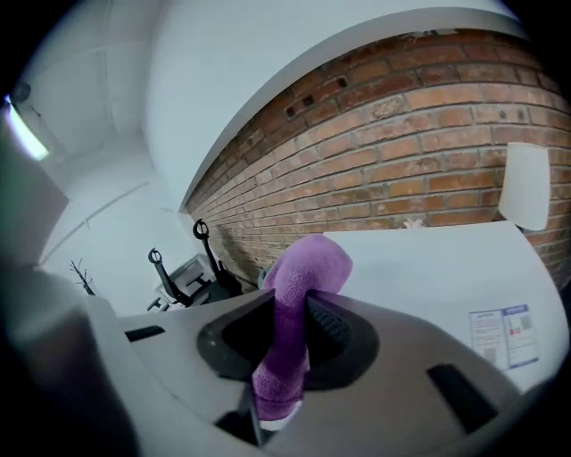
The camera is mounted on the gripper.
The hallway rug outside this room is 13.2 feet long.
Operator: For pixel (236, 307) and the cloth seen at (303, 277), whose distance to the camera is larger? Reply in plain English.
Robot: The more distant is the cloth seen at (303, 277).
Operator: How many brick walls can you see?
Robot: I can see one brick wall.
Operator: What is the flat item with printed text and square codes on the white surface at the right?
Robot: It is a printed label or sheet of paper.
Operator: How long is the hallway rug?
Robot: The hallway rug is 13.2 feet long.
Operator: Please report the distance between the lens and pixel (195, 268). Reply in plain English.
Robot: I'd say 155.9 centimetres.
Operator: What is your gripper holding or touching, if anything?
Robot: My gripper is holding a purple cloth.
Operator: Which one is farther, camera-wise: pixel (366, 169) or pixel (396, 163)? Reply in plain English.
Robot: Pixel (366, 169).
Operator: What's the length of the vector from pixel (236, 307) to the cloth seen at (303, 277)? Reply in plain English.
Robot: Best guess: 5.4 centimetres.
